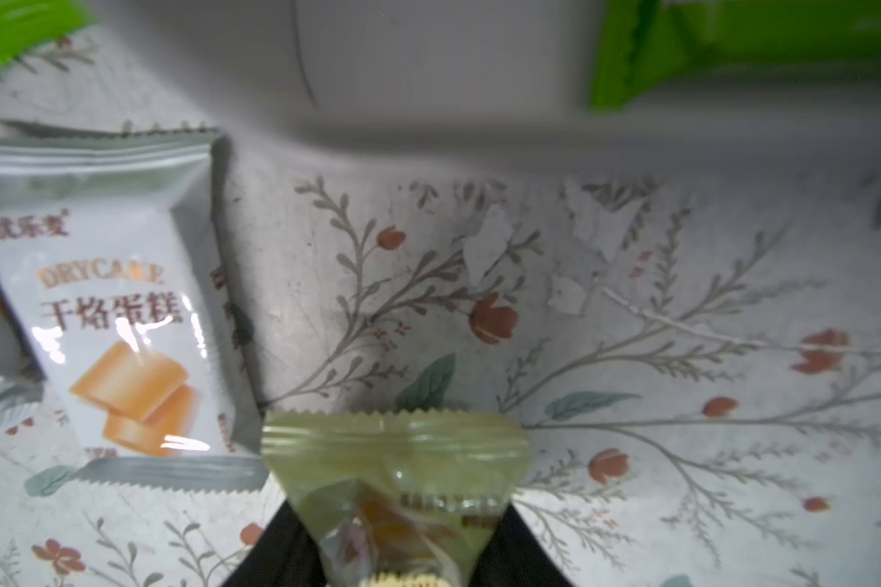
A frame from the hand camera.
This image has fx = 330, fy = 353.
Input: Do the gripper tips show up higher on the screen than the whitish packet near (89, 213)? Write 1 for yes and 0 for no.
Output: 0
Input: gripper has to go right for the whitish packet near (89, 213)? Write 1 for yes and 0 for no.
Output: 0
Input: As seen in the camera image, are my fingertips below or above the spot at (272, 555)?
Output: above
